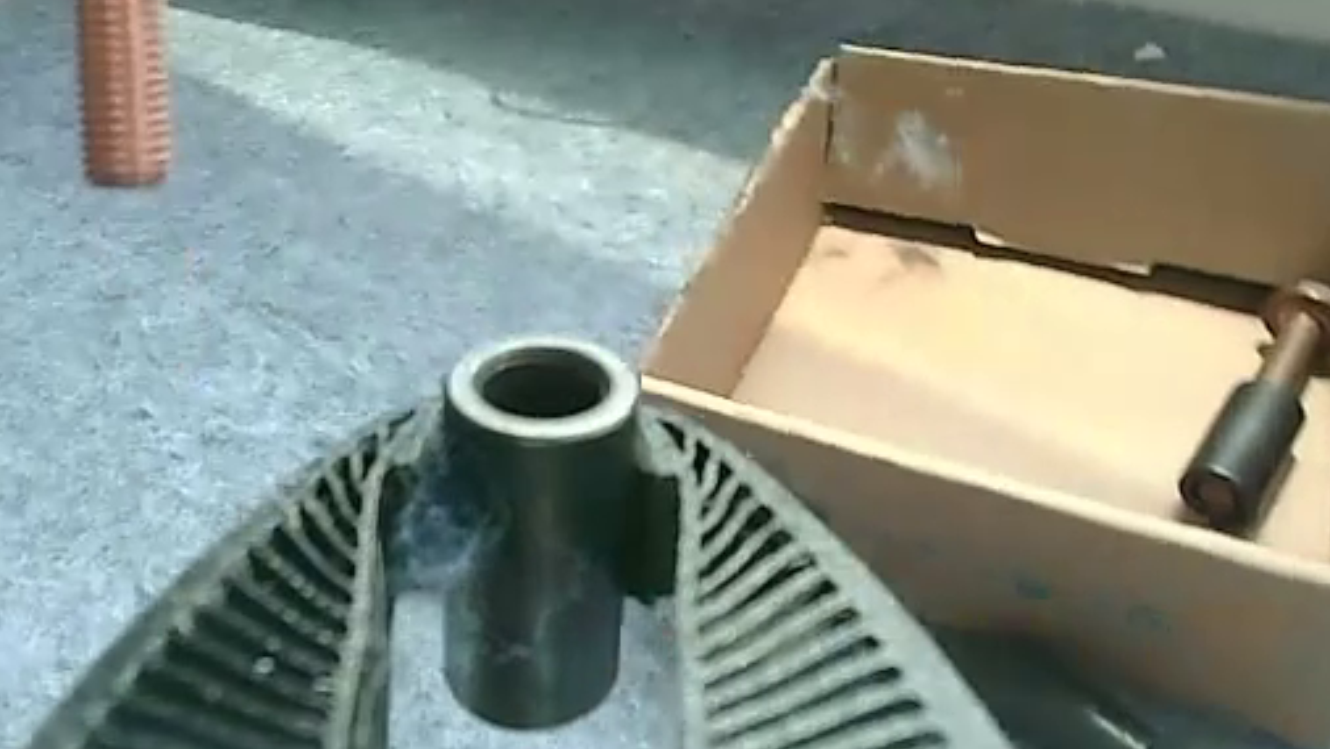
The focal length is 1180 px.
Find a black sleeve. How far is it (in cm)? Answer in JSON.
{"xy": [534, 524], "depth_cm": 10.8}
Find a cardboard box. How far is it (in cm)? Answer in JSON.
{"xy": [1000, 505], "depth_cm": 23.7}
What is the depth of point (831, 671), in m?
0.088
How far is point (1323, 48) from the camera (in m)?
0.425
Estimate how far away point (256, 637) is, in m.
0.090
